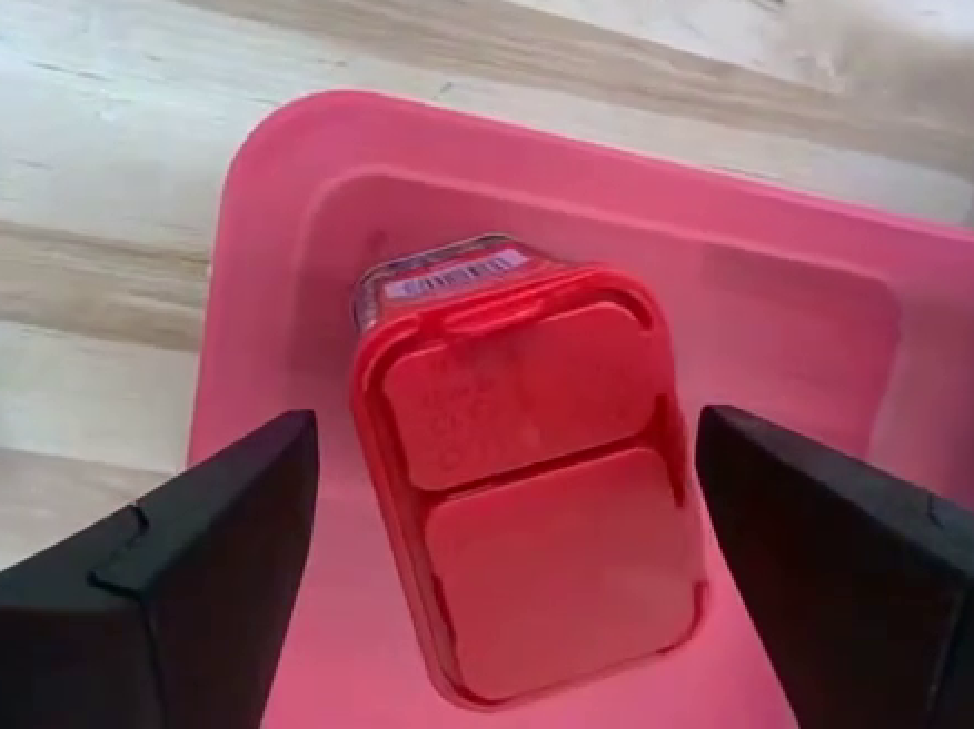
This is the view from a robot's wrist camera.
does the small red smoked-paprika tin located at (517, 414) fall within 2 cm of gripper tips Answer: yes
